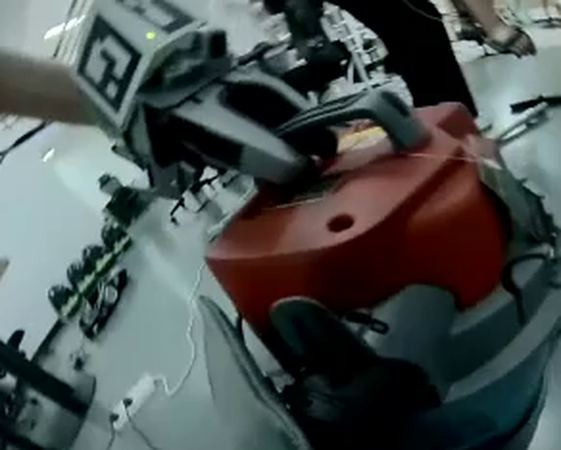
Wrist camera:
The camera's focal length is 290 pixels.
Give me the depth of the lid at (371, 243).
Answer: 0.13 m
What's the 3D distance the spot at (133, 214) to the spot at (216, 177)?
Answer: 3.83 m
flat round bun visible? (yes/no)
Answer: no
